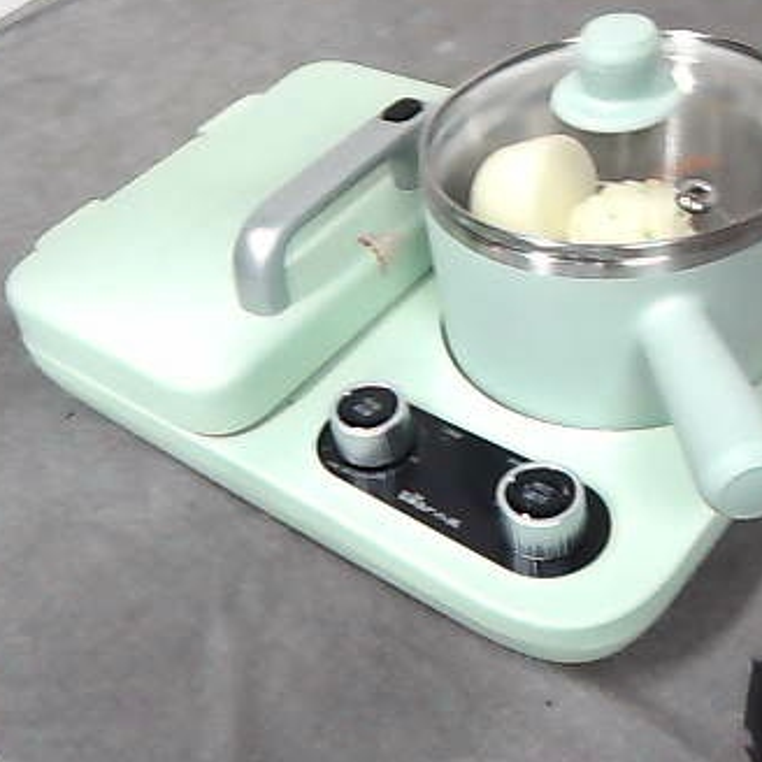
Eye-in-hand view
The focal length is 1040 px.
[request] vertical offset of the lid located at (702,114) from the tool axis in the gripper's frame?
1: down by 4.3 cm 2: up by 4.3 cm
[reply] 2: up by 4.3 cm
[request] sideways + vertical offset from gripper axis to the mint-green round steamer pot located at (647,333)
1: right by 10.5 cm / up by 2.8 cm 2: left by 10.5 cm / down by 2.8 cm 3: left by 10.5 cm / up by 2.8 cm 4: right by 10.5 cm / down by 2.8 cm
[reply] 4: right by 10.5 cm / down by 2.8 cm
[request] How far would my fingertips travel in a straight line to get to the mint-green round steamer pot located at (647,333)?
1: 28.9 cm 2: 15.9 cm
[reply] 1: 28.9 cm
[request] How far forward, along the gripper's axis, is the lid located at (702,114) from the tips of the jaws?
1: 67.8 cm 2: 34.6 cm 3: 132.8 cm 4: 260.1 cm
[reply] 2: 34.6 cm
